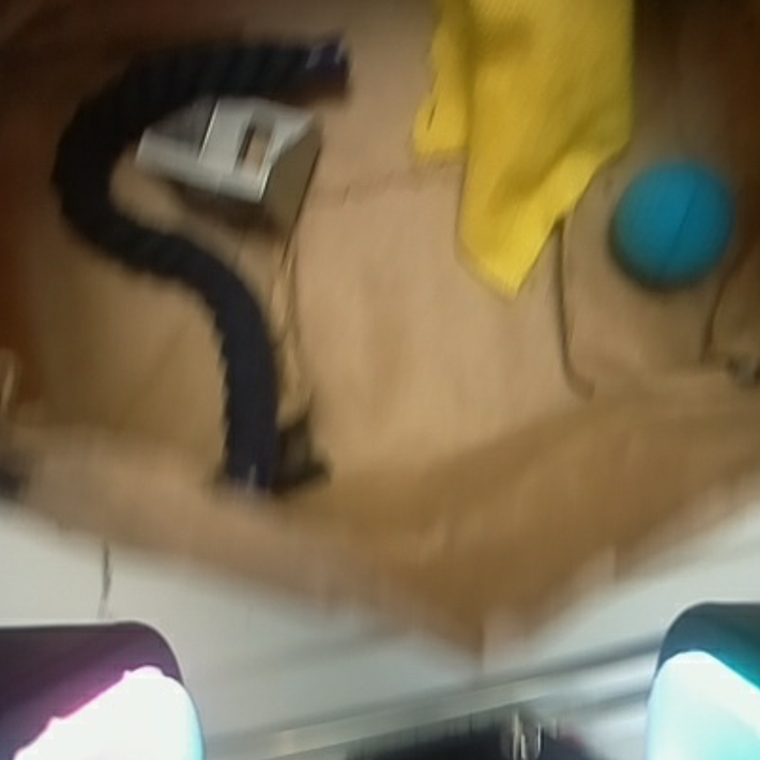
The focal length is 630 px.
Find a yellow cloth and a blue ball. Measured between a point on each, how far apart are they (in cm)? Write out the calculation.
Yellow cloth: at (531, 99), depth: about 20.4 cm
Blue ball: at (673, 218), depth: about 21.3 cm
Gap across the image: about 6.3 cm
Depth gap = 21.3 - 20.4 = 0.9 cm
Straight-line distance = sqrt(gap across the image^2 + depth gap^2) = sqrt(6.3^2 + 0.9^2) = 6.4 cm
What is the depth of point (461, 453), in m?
0.23
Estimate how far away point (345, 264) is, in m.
0.24
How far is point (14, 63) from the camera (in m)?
0.20
